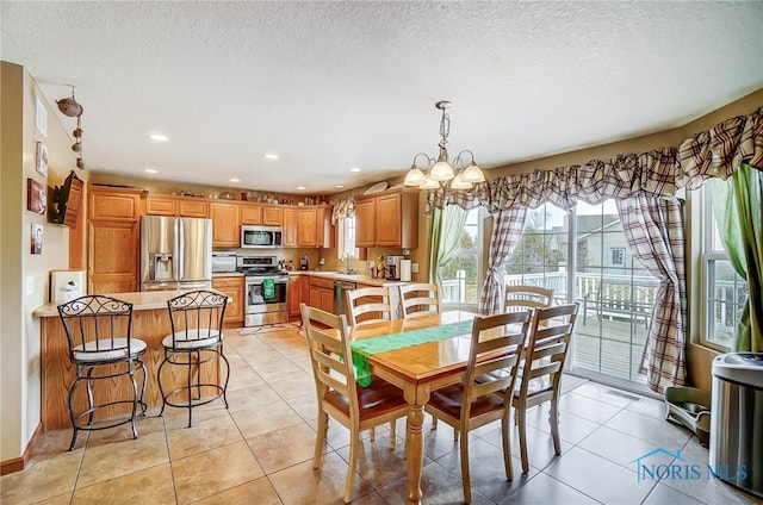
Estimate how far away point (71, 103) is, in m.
2.413
